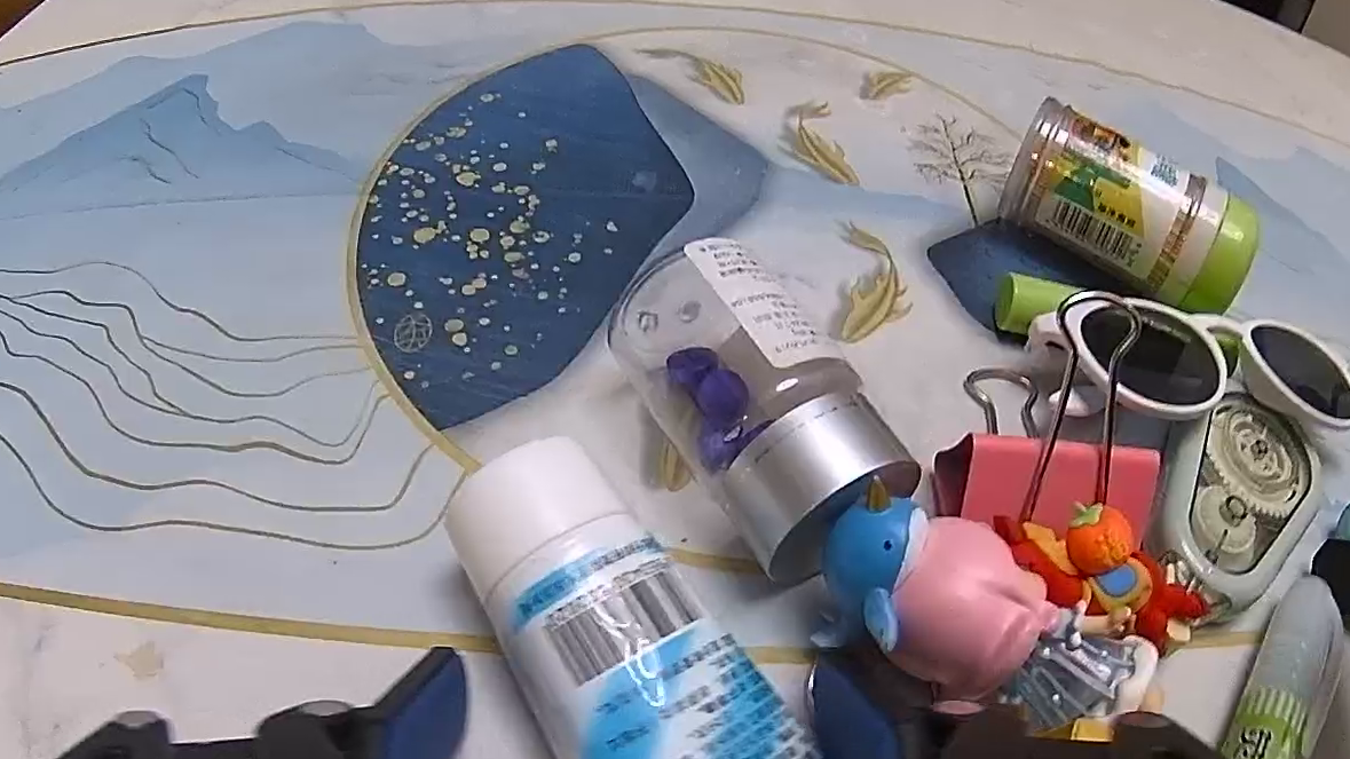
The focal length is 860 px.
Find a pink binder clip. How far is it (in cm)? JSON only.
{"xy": [1049, 477], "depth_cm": 17.2}
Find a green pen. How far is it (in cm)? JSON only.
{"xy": [1286, 689], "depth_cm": 14.7}
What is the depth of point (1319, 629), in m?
0.155
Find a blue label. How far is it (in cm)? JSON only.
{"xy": [652, 681], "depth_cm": 13.8}
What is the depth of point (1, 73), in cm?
32.2
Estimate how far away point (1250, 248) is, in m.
0.205
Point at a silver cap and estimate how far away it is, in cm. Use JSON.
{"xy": [818, 476], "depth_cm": 15.4}
